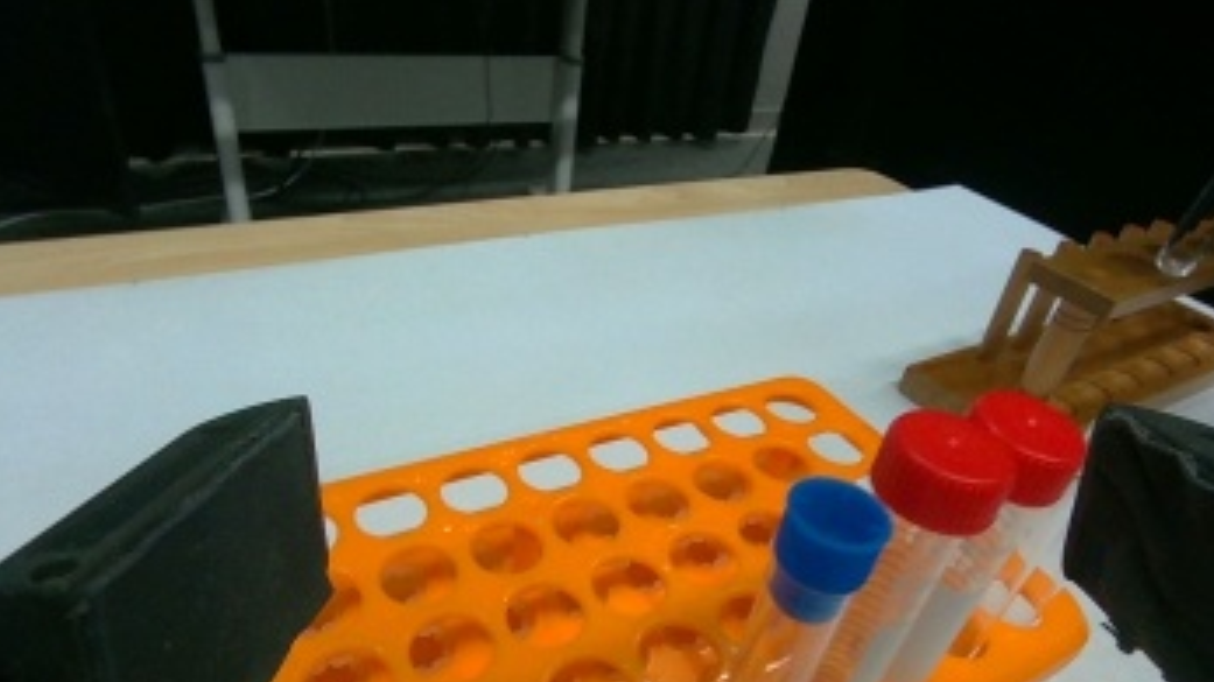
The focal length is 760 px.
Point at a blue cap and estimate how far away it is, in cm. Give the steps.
Position in the image: (837, 519)
Edges: (789, 614), (852, 489)
Size in the image = sqrt((852 - 789)^2 + (614 - 489)^2) = 140 px
True size ≈ 2.2 cm
Depth = focal length * true size / size in the image = 760 * 2.2 / 140 = 11.9 cm
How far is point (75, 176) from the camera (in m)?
1.46
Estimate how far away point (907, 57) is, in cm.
129.8
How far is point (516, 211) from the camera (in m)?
0.53
